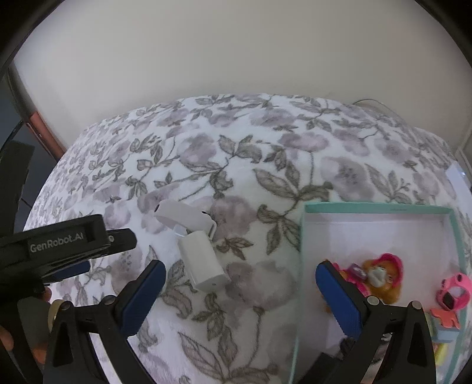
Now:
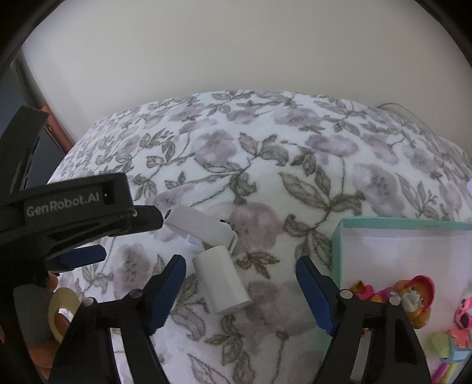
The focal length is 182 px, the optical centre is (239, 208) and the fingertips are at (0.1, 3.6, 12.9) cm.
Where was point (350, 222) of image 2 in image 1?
[312, 207]
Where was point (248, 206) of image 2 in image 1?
[226, 199]
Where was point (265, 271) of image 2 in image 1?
[241, 253]
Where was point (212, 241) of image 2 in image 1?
[193, 228]
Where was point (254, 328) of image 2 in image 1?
[233, 304]
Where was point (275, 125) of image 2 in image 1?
[251, 126]
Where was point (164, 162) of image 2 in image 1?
[152, 164]
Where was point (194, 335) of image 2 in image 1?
[182, 313]
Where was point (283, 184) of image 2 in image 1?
[256, 178]
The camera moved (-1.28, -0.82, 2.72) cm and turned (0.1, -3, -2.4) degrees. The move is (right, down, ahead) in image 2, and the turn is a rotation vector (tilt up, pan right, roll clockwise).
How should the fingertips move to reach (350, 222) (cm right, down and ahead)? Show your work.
In image 1: (312, 207)
Lens distortion: too large to triangulate
Depth by eye ≈ 12.2 cm
Right of the camera ≈ 8.6 cm
Down from the camera ≈ 1.1 cm
Offset = (right, down, depth) - fingertips = (8.6, 1.1, 12.2) - (0.1, 3.6, 12.9) = (8.5, -2.5, -0.7) cm
Is that point where the fingertips would close? no
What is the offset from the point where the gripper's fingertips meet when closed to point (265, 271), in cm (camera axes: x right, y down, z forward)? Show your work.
In image 1: (241, 253)
Lens distortion: too large to triangulate
Depth by eye ≈ 14.4 cm
Right of the camera ≈ 2.2 cm
Down from the camera ≈ 5.2 cm
Offset = (right, down, depth) - fingertips = (2.2, 5.2, 14.4) - (0.1, 3.6, 12.9) = (2.1, 1.6, 1.5) cm
Is that point where the fingertips would close? no
